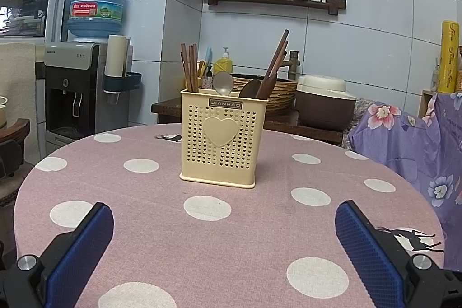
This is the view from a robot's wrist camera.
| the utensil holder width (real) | 0.130 metres |
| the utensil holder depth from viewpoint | 0.461 metres |
